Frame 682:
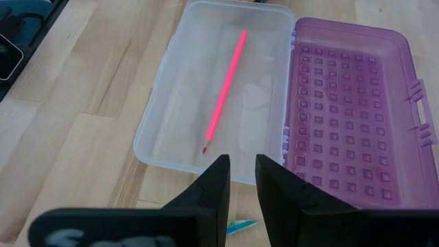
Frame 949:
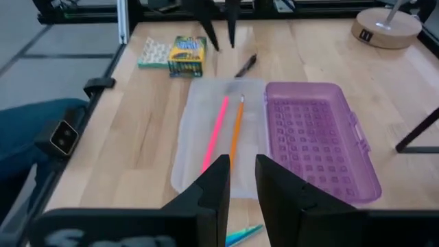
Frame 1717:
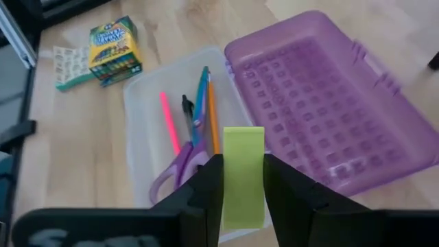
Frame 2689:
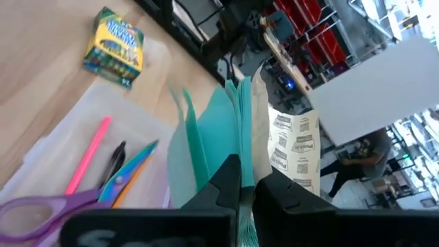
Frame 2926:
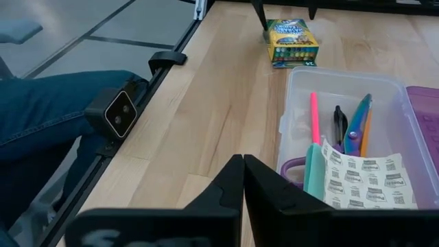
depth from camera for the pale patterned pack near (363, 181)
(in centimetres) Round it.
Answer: Estimated at 19 centimetres.
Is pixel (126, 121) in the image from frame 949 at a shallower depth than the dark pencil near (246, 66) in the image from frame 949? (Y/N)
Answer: Y
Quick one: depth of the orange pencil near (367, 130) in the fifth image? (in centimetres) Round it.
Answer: That's 26 centimetres.
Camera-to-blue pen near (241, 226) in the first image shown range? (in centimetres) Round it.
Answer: Estimated at 20 centimetres.
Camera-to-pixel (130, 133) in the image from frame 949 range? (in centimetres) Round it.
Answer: 38 centimetres from the camera.
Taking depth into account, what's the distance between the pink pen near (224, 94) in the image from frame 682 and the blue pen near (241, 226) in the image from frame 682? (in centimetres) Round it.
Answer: They're about 14 centimetres apart.
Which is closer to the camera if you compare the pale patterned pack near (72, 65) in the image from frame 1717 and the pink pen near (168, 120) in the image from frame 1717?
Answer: The pink pen is the nearer one.
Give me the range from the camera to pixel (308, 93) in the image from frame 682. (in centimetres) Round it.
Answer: 26 centimetres.
